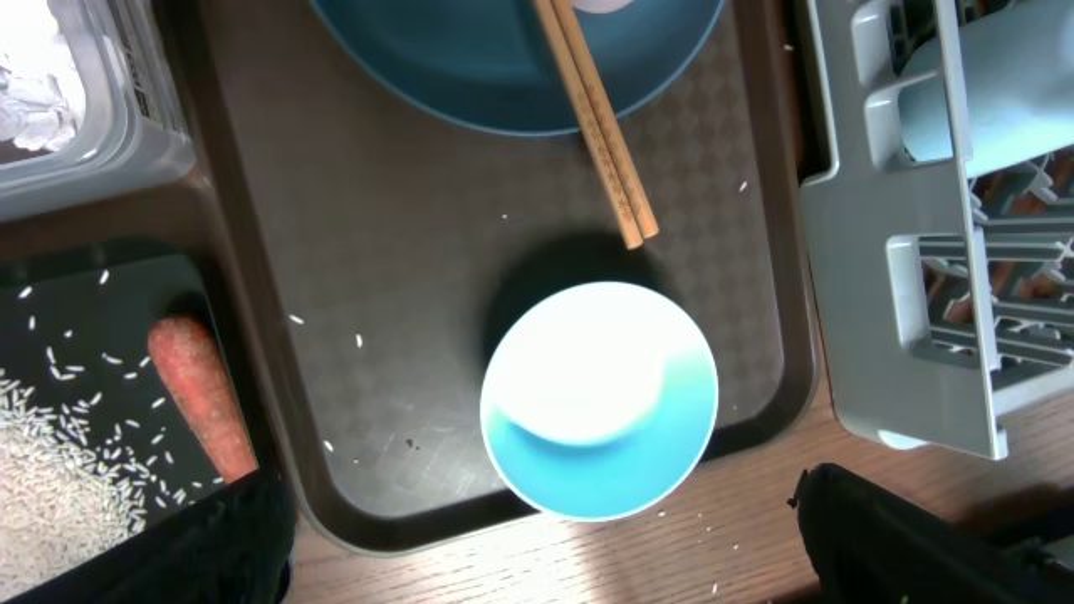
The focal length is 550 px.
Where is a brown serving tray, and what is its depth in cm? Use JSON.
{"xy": [411, 223], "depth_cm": 28.3}
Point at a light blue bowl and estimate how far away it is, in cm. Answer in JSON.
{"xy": [598, 480], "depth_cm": 29.3}
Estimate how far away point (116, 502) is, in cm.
27.2
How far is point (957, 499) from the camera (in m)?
0.38
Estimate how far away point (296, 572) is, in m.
0.30
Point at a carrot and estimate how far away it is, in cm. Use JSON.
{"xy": [185, 353], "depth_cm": 24.7}
